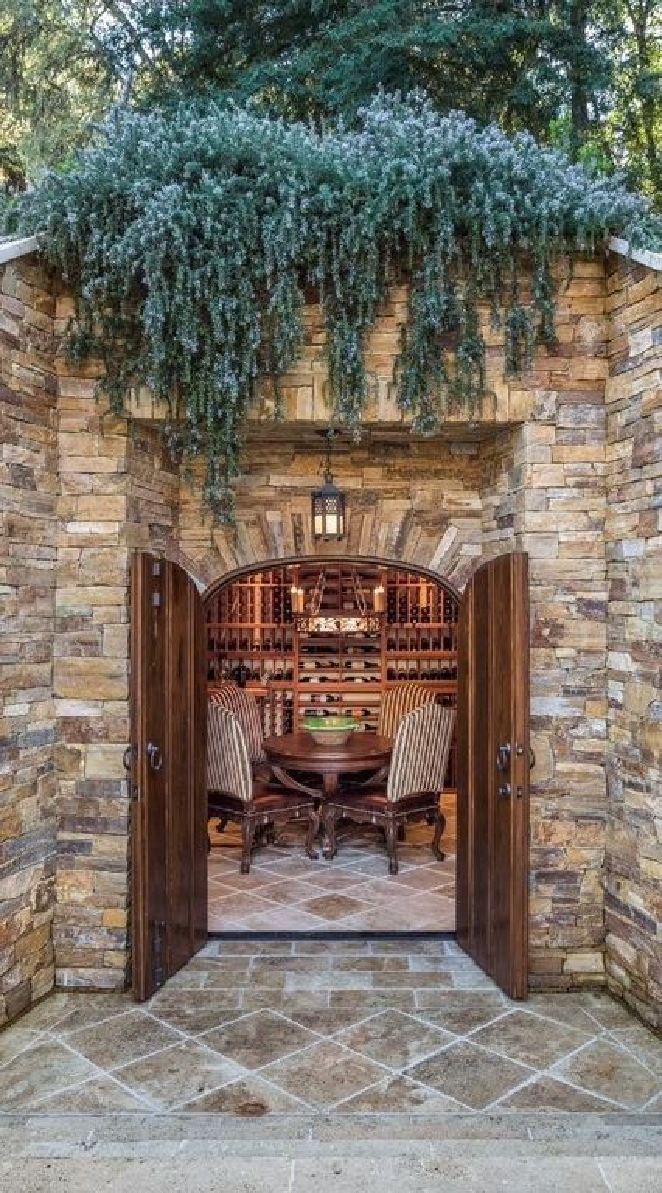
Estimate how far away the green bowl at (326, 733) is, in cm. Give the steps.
Edge pixels: (301, 727), (358, 724)
True span ≈ 41.2 cm
Span in the image = √((358 − 301)² + (727 − 724)²) = 57 px
Focal length ≈ 830 px
Depth = focal length × true span ÷ span in the image = 830 × 41.2 ÷ 57 = 599.9 cm
